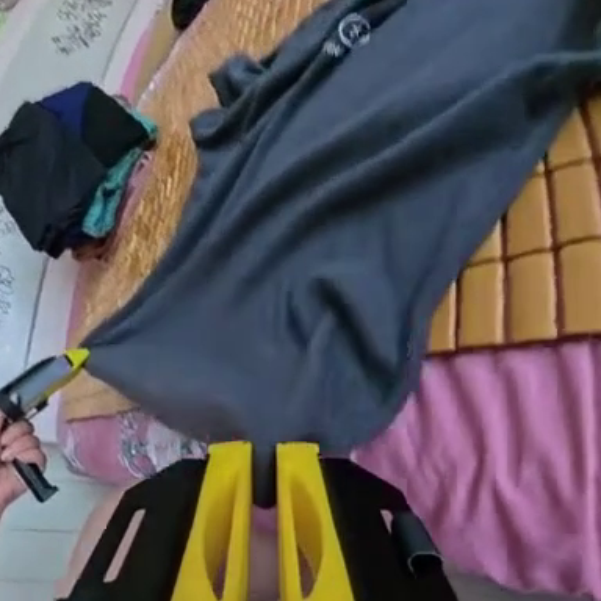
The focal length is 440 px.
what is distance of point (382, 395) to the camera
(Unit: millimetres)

About 193 millimetres from the camera.

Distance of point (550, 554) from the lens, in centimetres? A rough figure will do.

It's about 13 centimetres away.

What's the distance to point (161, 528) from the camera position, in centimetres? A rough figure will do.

Its depth is about 8 centimetres.

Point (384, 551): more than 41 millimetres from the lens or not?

yes

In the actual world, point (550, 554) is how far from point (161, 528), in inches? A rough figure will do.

Straight line: 6 inches.

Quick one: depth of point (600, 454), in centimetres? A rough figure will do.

Roughly 13 centimetres.

